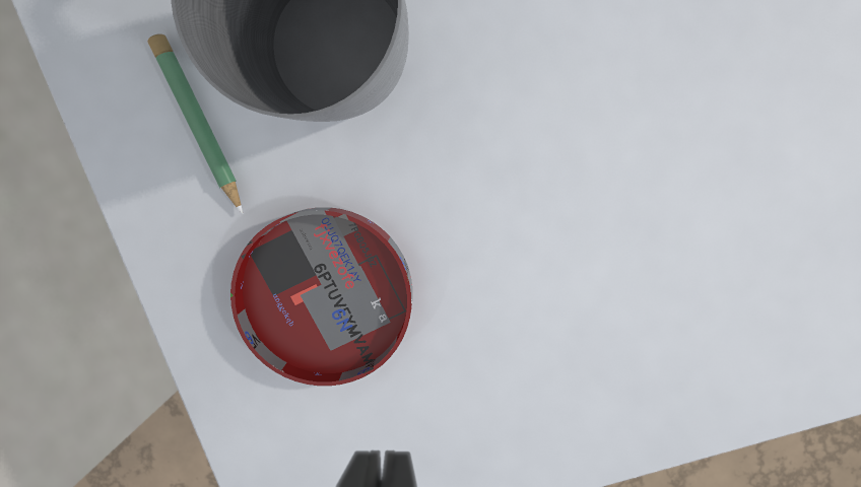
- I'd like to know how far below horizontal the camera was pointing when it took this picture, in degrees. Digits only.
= 80
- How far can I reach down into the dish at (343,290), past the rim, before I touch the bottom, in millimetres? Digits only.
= 13
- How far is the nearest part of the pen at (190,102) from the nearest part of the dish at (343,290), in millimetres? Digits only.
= 15
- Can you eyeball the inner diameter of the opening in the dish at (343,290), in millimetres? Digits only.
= 100
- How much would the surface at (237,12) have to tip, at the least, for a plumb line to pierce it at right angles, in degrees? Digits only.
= 87
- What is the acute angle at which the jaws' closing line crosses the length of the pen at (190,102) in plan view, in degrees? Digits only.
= 66
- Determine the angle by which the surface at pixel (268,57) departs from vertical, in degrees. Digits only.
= 7
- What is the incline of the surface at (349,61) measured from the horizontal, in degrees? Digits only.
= 0
